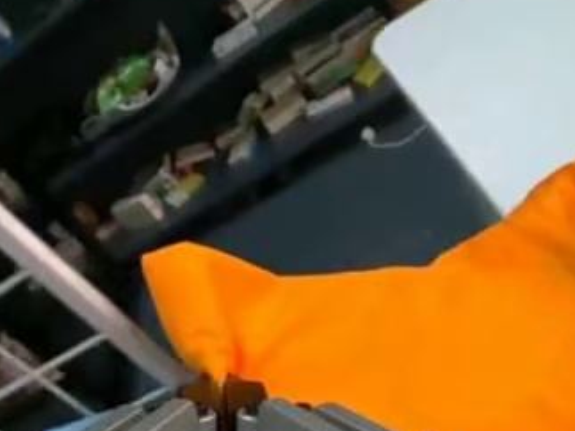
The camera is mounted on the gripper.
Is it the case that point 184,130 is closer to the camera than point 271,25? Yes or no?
no

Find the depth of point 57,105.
1.84m

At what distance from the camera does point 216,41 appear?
1.70m

